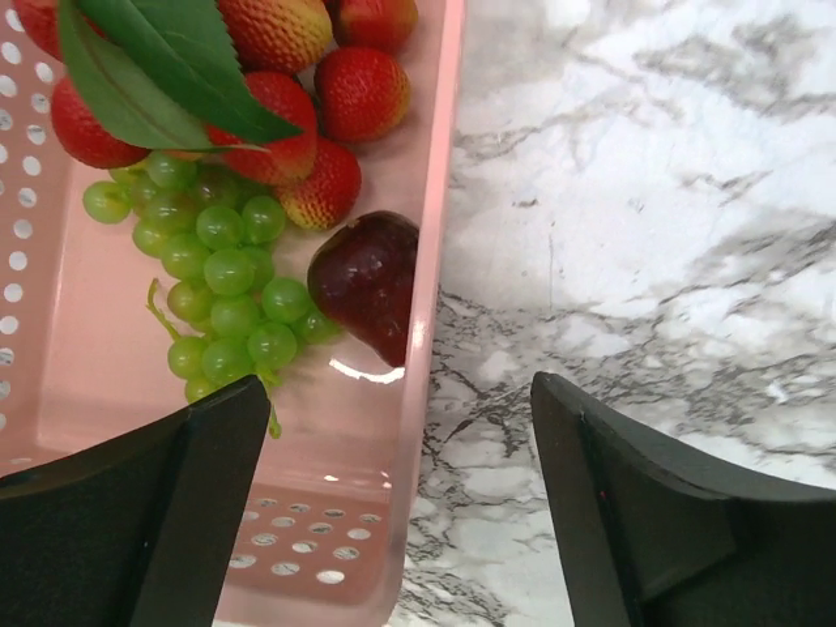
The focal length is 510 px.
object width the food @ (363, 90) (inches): 1.4
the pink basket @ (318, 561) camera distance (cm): 16.6
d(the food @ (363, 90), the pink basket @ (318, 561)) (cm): 17.0
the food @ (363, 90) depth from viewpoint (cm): 19.7
